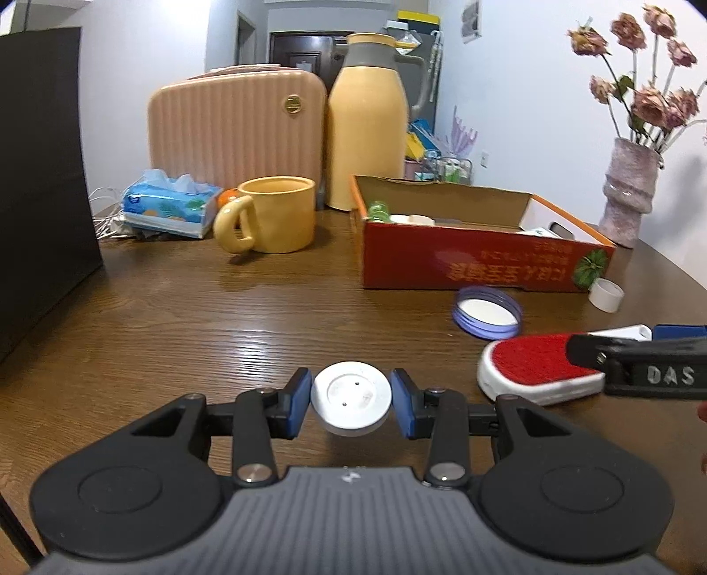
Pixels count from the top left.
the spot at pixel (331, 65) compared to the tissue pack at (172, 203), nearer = tissue pack at (172, 203)
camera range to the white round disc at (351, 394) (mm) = 142
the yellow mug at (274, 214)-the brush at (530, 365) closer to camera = brush
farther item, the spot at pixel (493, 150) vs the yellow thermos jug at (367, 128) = spot at pixel (493, 150)
